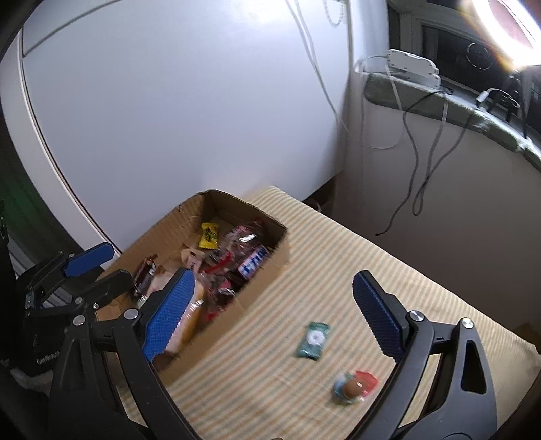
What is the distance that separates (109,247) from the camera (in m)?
0.150

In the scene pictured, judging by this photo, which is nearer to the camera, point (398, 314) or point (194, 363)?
point (398, 314)

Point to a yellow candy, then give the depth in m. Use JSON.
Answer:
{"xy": [209, 235], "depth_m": 0.313}

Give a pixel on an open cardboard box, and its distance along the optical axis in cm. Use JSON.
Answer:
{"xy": [270, 274], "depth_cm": 24.3}

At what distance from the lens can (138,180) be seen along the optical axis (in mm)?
240

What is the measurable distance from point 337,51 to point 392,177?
14.41 inches

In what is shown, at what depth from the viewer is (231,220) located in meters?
0.335

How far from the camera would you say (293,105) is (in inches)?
14.59

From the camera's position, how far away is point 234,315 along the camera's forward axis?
0.681ft

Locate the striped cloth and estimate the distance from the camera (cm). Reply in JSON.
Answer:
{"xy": [338, 257], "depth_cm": 27.9}

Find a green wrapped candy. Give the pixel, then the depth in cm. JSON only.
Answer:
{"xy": [314, 339], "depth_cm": 20.1}

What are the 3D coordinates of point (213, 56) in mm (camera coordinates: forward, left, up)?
(220, 81, 217)

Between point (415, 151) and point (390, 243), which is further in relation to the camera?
point (390, 243)

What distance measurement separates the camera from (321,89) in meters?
0.395

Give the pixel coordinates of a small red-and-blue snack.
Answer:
[353,387]

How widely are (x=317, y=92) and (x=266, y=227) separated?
0.326 m

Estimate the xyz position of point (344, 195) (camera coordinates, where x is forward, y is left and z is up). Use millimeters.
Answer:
(691, -253, 62)

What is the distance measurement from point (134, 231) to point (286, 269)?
0.235m

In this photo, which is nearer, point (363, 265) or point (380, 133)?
point (363, 265)

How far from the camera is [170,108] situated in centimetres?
22.4

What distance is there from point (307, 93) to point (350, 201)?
1.373 feet

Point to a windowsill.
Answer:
(439, 98)

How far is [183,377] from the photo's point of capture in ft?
0.574
